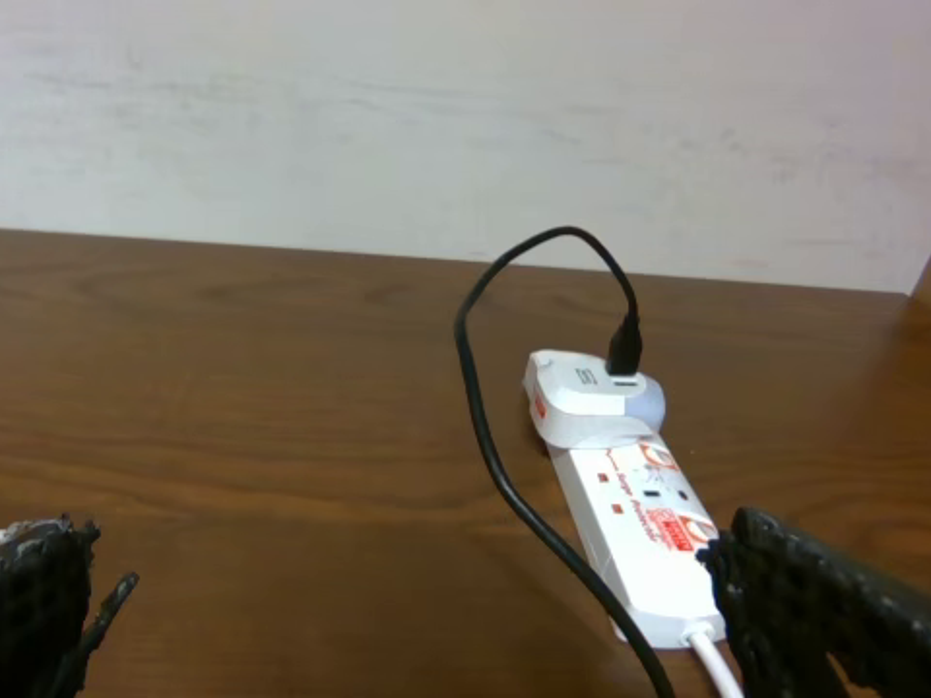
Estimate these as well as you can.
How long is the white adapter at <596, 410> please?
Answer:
15.5 cm.
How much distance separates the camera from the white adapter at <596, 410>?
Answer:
34.3 cm.
